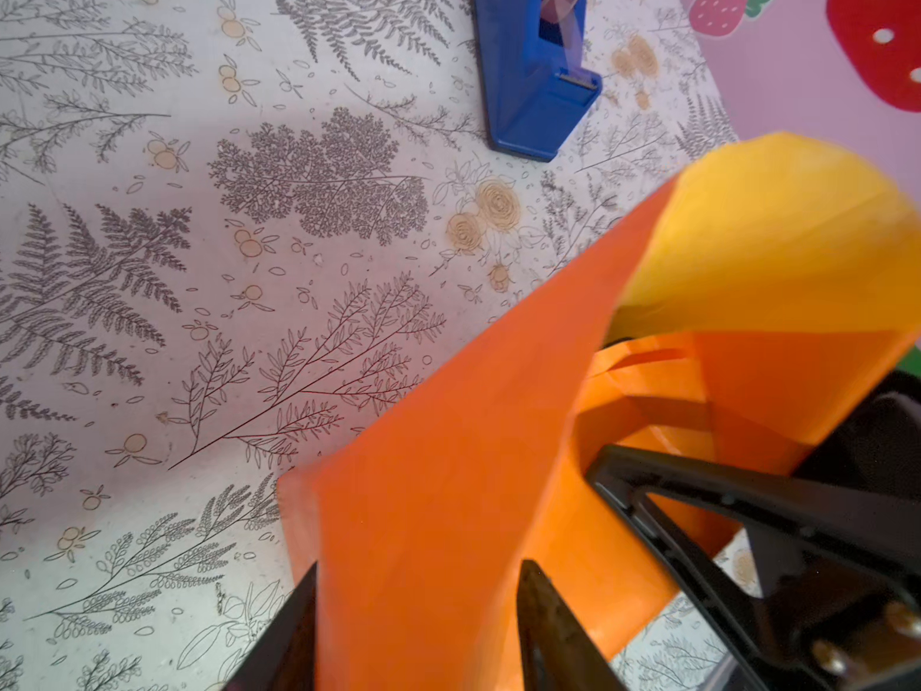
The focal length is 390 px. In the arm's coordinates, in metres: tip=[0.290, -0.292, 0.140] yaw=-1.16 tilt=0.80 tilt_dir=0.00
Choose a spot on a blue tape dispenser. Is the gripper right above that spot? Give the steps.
Blue tape dispenser: at (539, 91)
Where the gripper would land: (327, 517)
Offset right in the picture: about 0.114 m
Offset up in the picture: about 0.251 m
Picture right, in the arm's axes = (cos(yaw), sin(yaw)) = (cos(-1.16), sin(-1.16)) = (0.399, -0.917)
Picture up, in the arm's axes = (-sin(yaw), cos(yaw)) = (0.917, 0.399)
Move = offset right * picture right + offset up * picture up = 0.114 * (0.399, -0.917) + 0.251 * (0.917, 0.399) = (0.276, -0.004) m
Goal = tip + move = (0.290, -0.292) + (0.276, -0.004) = (0.566, -0.296) m
Distance to move = sqrt(0.276^2 + (-0.004)^2) = 0.276 m
Lined up (within 0.02 m)? 0.276 >= 0.02, so no
